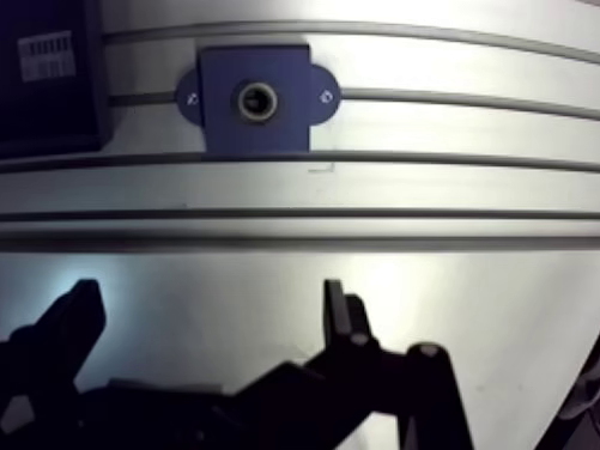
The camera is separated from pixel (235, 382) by 46.3cm.
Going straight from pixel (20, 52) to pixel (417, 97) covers 31.3cm.
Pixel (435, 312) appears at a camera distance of 41.9cm.
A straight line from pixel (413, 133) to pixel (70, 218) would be 30.4cm long.
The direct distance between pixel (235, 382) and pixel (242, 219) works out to 19.1cm.
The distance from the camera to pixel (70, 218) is 37.8cm.
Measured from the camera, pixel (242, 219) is 38.1cm away.
